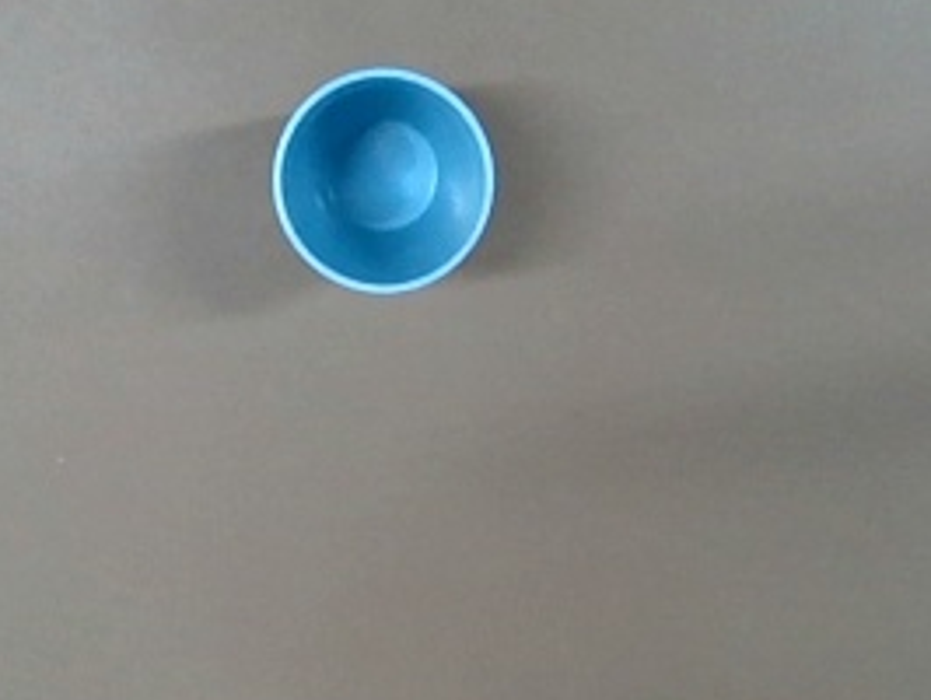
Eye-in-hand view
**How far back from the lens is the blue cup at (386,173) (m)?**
About 0.571 metres

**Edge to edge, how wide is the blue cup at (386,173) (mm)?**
About 88 millimetres

